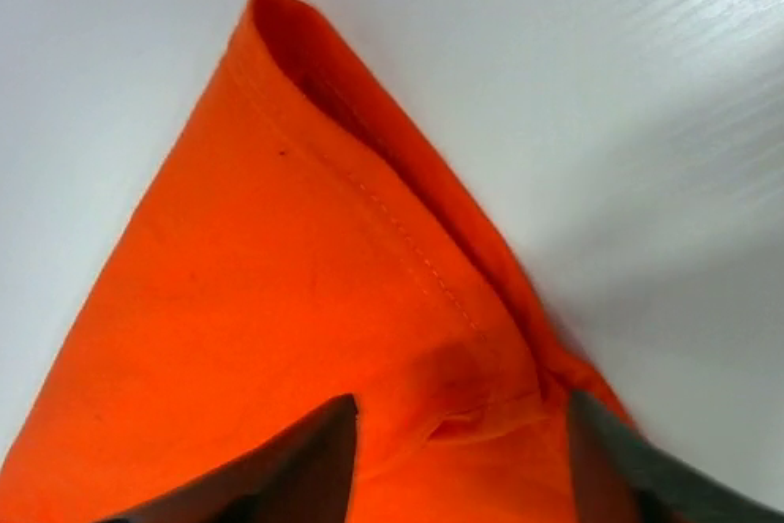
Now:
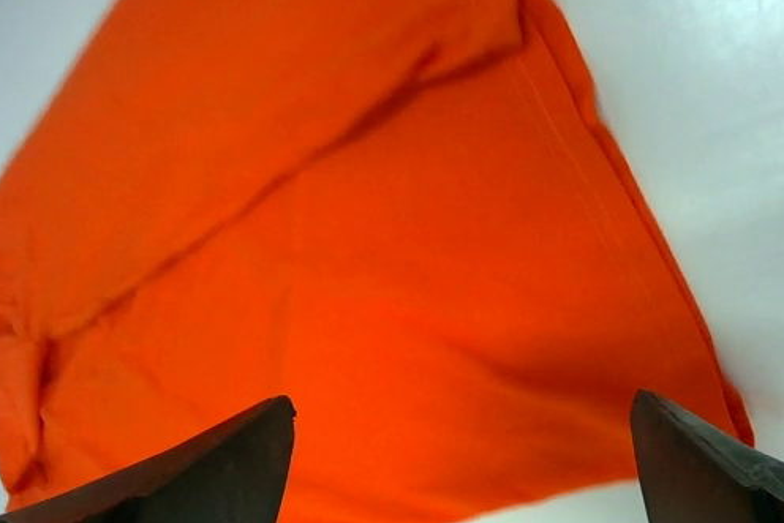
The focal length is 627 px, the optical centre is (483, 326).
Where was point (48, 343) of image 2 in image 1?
out of view
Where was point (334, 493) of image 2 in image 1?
out of view
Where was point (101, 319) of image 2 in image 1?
out of view
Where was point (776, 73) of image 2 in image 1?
out of view
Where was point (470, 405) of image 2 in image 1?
out of view
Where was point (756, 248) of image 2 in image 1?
out of view
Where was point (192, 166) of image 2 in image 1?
hidden
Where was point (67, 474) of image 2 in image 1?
out of view
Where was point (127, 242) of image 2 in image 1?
out of view
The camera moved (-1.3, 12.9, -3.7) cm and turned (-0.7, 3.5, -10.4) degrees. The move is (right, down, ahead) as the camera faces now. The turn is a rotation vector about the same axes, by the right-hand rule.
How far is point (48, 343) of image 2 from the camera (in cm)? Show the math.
Match in image 1: out of view, so can't triangulate
Depth by eye ≈ 43.3 cm
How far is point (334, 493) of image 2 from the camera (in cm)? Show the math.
Match in image 1: out of view, so can't triangulate
Depth by eye ≈ 34.6 cm
